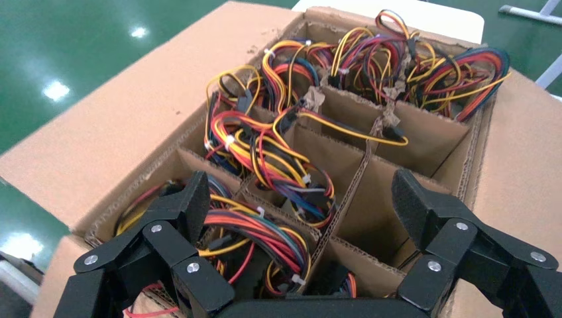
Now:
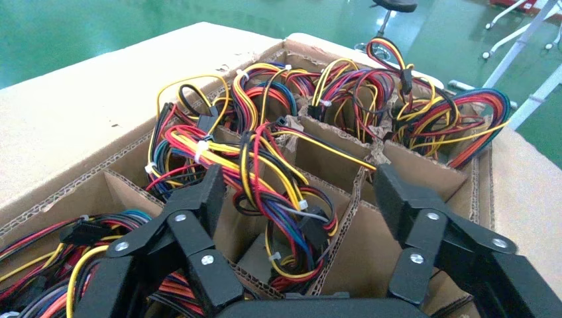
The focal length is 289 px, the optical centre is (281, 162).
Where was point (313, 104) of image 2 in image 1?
[332, 74]
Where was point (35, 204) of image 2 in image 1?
[140, 174]
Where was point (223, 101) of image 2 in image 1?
[256, 81]
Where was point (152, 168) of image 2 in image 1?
[209, 144]
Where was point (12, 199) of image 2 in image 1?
[127, 173]
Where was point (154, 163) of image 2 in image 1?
[210, 141]
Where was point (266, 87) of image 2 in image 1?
[290, 64]
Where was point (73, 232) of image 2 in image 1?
[166, 191]
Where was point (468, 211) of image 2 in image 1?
[465, 157]
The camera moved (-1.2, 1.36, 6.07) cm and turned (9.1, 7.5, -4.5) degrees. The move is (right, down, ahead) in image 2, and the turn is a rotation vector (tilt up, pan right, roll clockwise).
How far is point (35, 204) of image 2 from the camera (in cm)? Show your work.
Same point in image 1: (140, 174)
Lens distortion: small
Without the rotation = (140, 174) rotated by (-9.1, -7.5, 4.5) degrees = (84, 210)
Disparity in x = 84 - 35 = 49 px
Pixels from centre = 84 - 281 = -197 px
Depth = (focal length × move right - pixels from centre × move ahead) / disparity = (289 × (-1.2) - (-197) × 6.07) / 49 = (-346.8 - (-1195.79)) / 49 = 848.99 / 49 = 17.3 cm
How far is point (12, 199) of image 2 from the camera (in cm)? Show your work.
Same point in image 1: (127, 173)
Lens distortion: small
Without the rotation = (127, 173) rotated by (-9.1, -7.5, 4.5) degrees = (69, 208)
Disparity in x = 69 - 12 = 57 px
Pixels from centre = 69 - 281 = -212 px
Depth = (focal length × move right - pixels from centre × move ahead) / disparity = (289 × (-1.2) - (-212) × 6.07) / 57 = (-346.8 - (-1286.84)) / 57 = 940.04 / 57 = 16.5 cm
